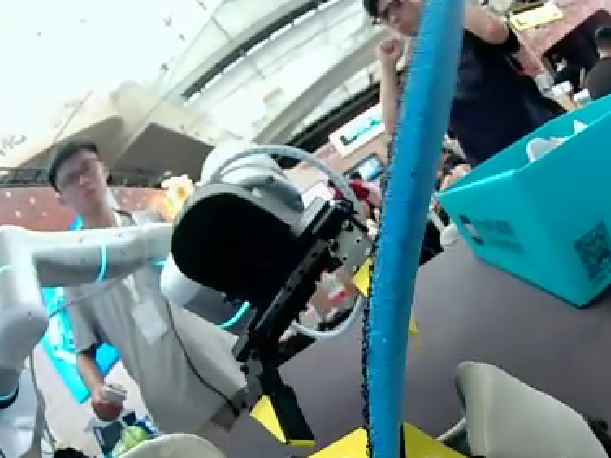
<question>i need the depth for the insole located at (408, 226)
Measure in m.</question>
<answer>0.060</answer>
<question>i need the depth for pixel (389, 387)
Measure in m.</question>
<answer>0.066</answer>
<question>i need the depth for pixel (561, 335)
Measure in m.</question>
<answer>0.220</answer>
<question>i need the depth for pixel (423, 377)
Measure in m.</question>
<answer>0.335</answer>
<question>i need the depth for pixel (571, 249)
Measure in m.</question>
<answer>0.225</answer>
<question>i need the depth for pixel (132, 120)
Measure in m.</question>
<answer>5.139</answer>
